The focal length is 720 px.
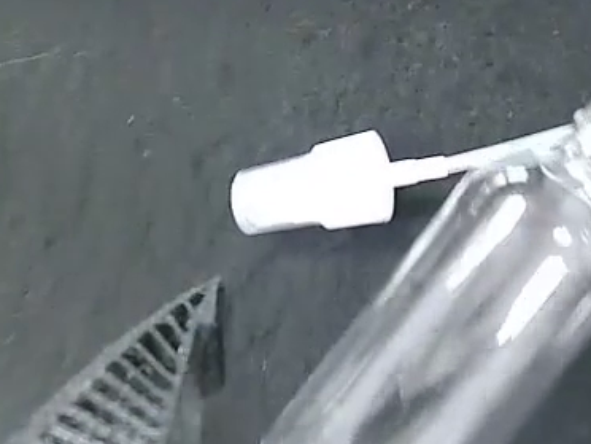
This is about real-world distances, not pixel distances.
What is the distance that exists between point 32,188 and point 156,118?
0.052m

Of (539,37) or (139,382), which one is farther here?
(539,37)

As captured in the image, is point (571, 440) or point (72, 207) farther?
point (72, 207)

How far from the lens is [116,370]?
0.109m

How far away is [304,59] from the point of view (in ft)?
0.708

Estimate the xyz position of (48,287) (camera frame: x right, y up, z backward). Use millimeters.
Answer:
(-80, -21, -234)

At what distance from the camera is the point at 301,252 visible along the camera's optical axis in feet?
0.666

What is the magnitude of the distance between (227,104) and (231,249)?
4.6 centimetres

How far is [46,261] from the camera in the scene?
0.777ft

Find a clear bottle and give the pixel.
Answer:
[458, 355]

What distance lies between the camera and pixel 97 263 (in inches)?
9.00

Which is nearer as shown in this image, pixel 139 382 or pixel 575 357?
pixel 139 382

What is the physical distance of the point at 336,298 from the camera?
19.6cm

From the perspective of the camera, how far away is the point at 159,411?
0.102 m

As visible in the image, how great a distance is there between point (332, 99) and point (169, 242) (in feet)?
0.215

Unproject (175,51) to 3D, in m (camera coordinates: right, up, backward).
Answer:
(-0.039, 0.056, -0.235)

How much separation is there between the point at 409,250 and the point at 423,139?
3.2 cm

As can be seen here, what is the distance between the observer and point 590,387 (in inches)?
6.60
